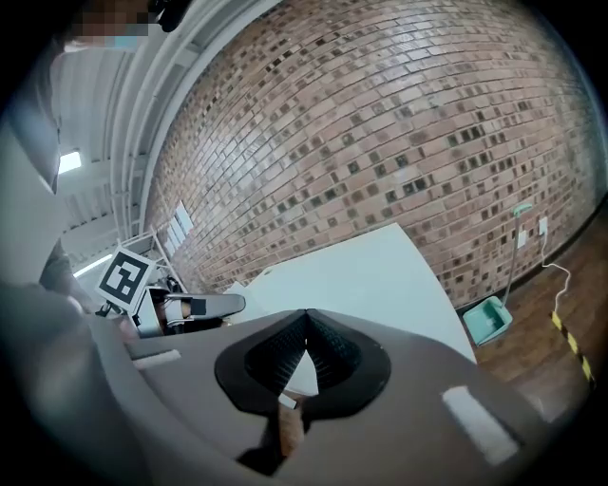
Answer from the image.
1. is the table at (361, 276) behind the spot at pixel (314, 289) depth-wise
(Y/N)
N
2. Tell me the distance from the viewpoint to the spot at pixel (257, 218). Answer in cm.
82.3 centimetres
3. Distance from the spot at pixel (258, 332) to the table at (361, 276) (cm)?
35.0 centimetres
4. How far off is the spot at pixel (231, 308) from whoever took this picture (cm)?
17.3 centimetres
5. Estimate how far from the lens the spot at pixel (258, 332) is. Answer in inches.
2.7 inches
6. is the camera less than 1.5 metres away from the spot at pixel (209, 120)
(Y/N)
Y
